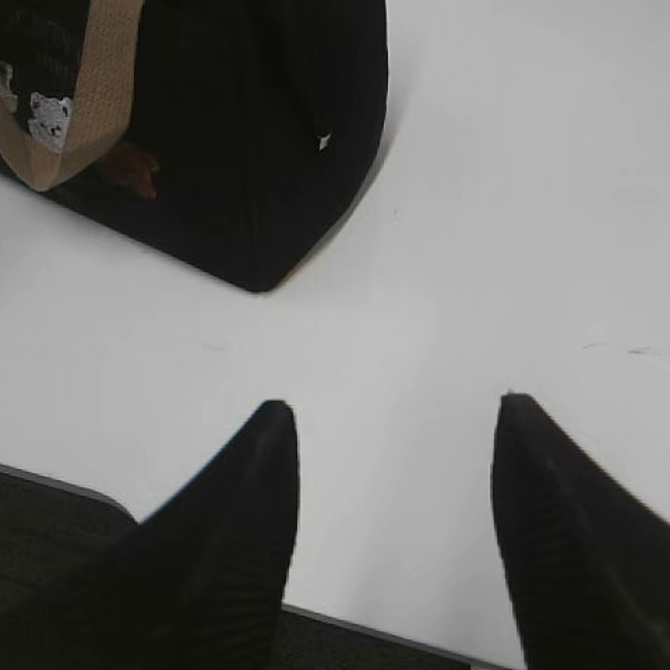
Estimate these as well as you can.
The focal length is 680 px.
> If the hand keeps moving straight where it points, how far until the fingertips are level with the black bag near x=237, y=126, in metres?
~0.229m
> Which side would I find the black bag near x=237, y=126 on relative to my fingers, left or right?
left
